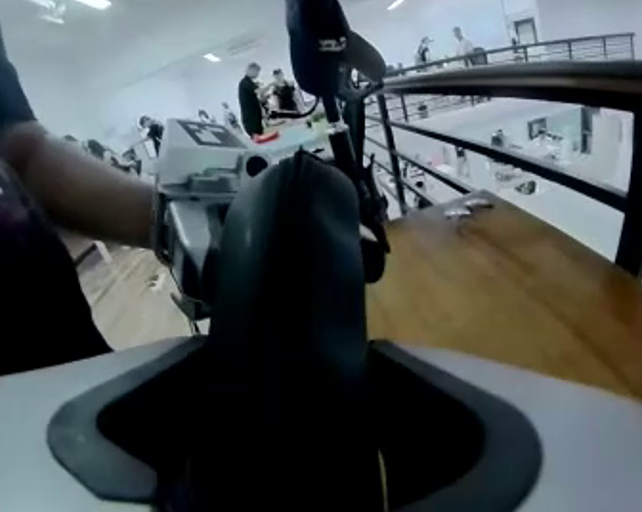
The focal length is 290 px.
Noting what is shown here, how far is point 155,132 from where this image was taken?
3.948 meters

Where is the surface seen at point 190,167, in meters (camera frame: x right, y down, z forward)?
(-0.093, -0.061, 0.184)

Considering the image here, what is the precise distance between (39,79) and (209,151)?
505.4 cm

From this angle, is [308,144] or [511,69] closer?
[511,69]

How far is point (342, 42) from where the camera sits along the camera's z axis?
482 millimetres

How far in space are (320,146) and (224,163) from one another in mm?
1897

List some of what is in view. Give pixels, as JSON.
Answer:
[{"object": "case", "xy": [289, 335]}]

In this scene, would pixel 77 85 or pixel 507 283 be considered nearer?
pixel 507 283

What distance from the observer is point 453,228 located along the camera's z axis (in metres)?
0.592

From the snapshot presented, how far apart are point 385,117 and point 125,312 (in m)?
2.351

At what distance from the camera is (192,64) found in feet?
12.172

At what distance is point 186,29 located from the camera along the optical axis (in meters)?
3.189

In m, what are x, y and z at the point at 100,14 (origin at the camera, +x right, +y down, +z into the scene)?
(-3.270, -3.496, 2.575)

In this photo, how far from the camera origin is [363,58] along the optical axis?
1.736ft

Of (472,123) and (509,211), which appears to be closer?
(509,211)

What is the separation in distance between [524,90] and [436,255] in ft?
1.356

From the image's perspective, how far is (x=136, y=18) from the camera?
2.807 m

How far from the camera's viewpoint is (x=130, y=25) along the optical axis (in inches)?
113.30
